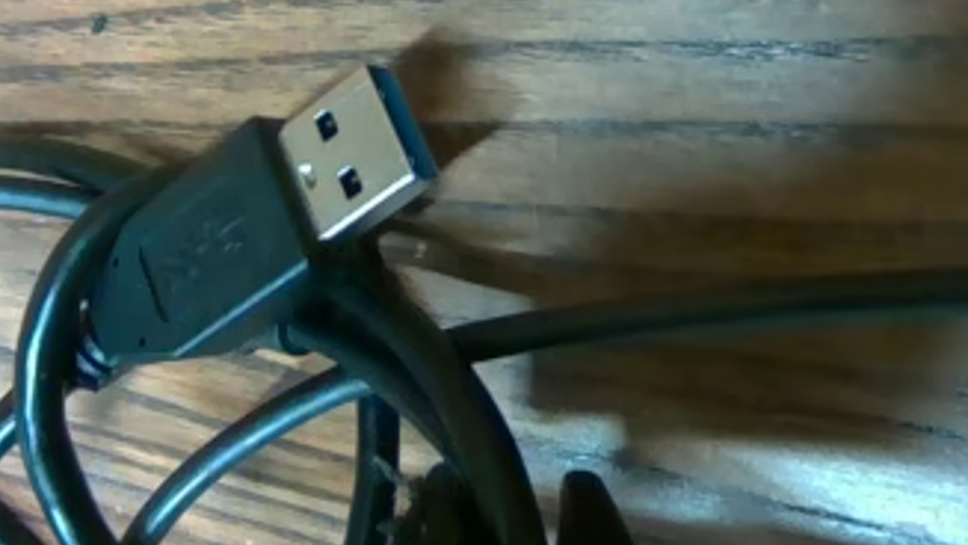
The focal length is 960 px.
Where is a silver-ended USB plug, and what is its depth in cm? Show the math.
Location: (353, 143)
Edges: (324, 89), (385, 218)
Size in pixels = √((385 − 324)² + (218 − 89)²) = 143 px
Physical size ≈ 1.3 cm
Depth = focal length × physical size ÷ size in pixels = 960 × 1.3 ÷ 143 = 8.7 cm
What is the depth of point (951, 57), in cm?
8.1
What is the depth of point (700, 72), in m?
0.089
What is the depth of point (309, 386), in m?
0.112
